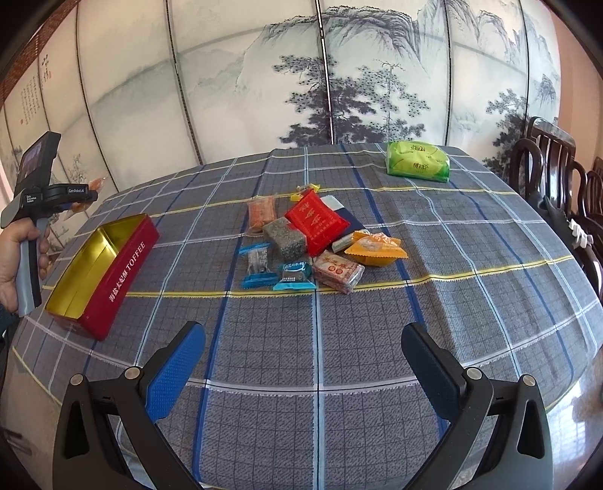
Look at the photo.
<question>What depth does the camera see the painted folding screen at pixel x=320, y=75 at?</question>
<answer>57.6 cm</answer>
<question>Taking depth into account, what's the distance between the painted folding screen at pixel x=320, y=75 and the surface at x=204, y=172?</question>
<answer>47.6 cm</answer>
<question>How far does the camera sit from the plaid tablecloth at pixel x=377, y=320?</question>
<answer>21.7 cm</answer>
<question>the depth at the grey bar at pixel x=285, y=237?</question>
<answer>28.6 cm</answer>
